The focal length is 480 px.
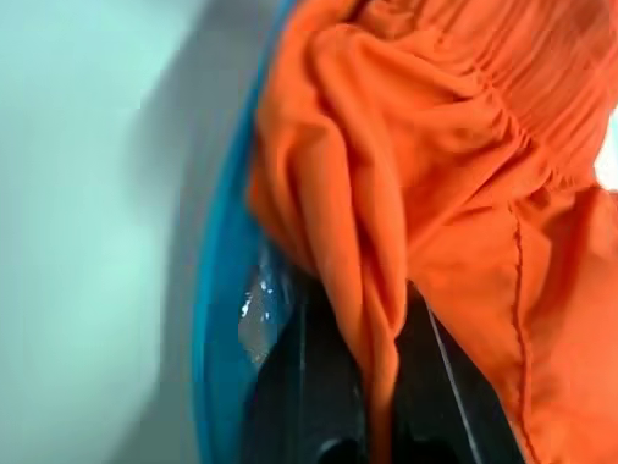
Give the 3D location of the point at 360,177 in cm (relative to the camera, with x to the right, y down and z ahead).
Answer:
(0.8, -0.8, 7.1)

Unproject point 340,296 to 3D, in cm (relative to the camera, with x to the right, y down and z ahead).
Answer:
(0.4, 0.9, 6.6)

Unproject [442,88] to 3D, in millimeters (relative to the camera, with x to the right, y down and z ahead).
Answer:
(28, -30, 99)

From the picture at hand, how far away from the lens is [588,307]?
11.4cm

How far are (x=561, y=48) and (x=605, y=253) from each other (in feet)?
0.18

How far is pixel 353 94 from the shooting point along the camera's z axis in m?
0.08

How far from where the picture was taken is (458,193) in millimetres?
101

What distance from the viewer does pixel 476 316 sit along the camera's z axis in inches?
4.00

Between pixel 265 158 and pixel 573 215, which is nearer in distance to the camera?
pixel 265 158

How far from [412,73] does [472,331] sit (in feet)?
0.18

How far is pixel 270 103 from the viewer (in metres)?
0.07

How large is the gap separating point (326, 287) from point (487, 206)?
0.06 metres

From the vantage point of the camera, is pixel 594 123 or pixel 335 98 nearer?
pixel 335 98

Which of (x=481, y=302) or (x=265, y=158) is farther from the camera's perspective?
(x=481, y=302)

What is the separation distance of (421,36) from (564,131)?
0.179 feet

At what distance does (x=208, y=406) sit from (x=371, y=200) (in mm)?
44

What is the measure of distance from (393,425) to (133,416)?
4.8 centimetres

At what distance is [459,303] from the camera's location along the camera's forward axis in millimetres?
102

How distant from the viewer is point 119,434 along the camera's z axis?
0.270 ft

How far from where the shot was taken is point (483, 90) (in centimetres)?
10.8

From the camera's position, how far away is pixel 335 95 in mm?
74
